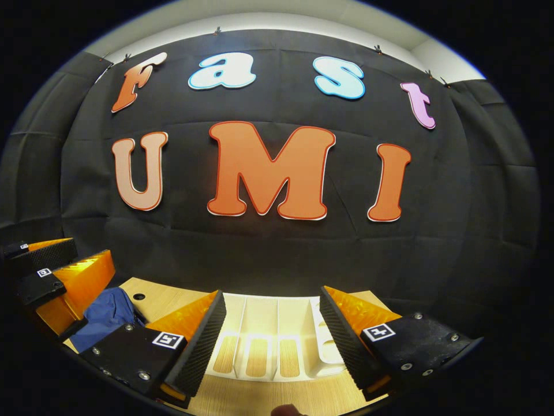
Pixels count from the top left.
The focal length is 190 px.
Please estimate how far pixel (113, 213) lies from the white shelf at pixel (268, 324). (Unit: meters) 0.762 m.
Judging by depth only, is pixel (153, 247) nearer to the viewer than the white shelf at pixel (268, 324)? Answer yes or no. No.
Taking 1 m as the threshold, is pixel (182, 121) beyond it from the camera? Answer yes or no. No.
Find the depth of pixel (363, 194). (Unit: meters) 0.588 m.
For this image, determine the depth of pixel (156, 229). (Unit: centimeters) 57.0 cm.
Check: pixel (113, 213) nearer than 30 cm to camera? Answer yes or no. No.
